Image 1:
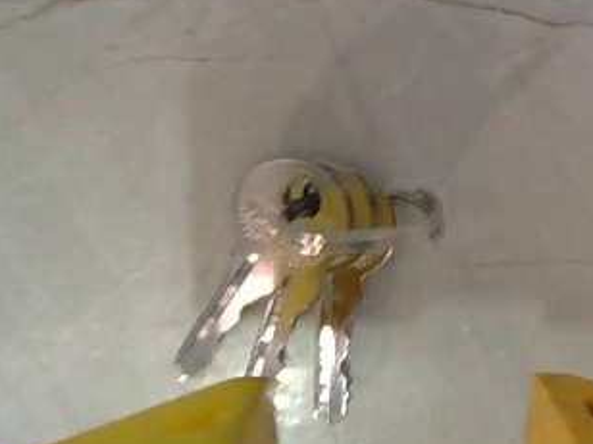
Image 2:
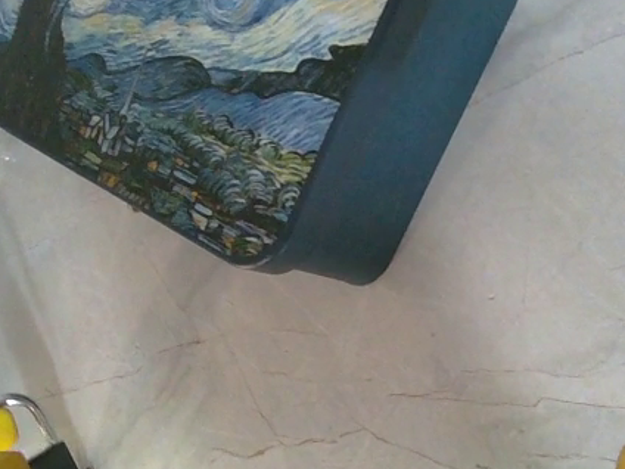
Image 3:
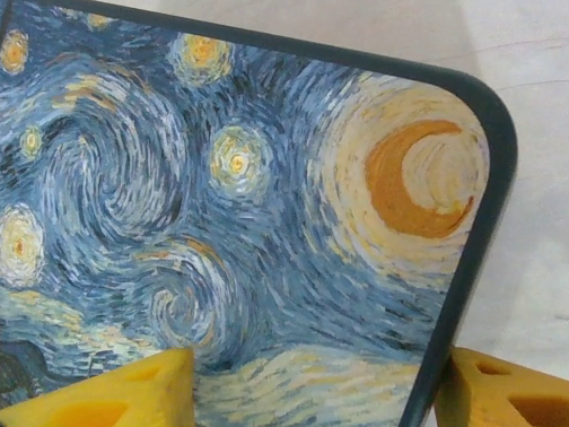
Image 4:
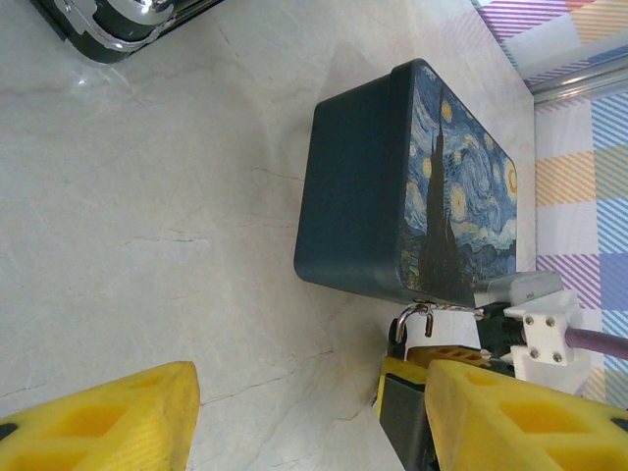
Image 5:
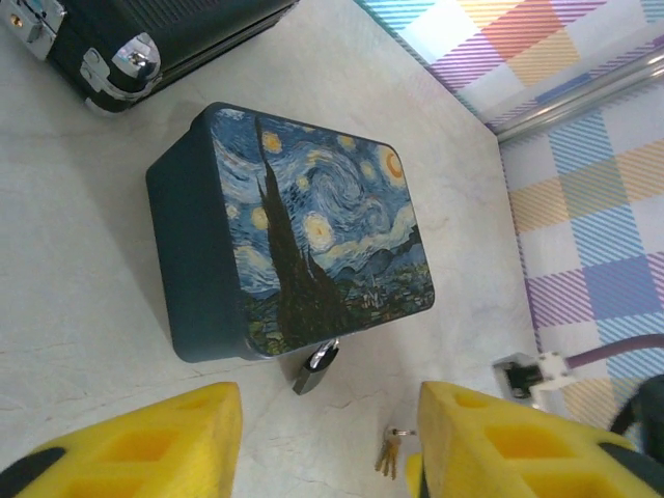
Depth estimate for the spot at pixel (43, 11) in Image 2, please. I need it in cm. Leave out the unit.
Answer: 20.9
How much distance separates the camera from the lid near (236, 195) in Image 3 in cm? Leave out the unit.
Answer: 9.5
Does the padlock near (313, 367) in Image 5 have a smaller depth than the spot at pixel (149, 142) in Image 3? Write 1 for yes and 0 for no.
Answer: 0
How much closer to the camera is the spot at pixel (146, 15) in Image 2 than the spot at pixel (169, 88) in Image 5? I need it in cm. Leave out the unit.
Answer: 9.1
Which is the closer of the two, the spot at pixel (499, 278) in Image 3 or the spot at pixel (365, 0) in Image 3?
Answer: spot at pixel (499, 278) in Image 3
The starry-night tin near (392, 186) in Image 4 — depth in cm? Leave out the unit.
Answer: 19.4
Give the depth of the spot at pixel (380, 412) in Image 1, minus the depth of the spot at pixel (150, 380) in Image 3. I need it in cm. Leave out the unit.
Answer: 3.5
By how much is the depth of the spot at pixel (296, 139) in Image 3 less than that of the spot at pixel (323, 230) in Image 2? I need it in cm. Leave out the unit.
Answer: 7.1
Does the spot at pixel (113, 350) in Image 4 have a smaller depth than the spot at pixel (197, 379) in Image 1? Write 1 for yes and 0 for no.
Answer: 0
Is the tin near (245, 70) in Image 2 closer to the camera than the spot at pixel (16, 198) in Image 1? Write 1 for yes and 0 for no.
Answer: 0
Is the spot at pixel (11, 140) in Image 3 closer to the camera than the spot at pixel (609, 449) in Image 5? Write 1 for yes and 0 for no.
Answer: 0
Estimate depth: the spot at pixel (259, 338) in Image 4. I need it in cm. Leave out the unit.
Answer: 21.4
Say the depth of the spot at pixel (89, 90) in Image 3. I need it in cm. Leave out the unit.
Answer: 11.3
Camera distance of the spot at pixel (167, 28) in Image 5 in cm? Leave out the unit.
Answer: 20.4
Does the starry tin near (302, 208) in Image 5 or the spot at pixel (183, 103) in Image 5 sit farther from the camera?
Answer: spot at pixel (183, 103) in Image 5
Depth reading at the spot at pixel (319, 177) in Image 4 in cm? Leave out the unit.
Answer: 23.8
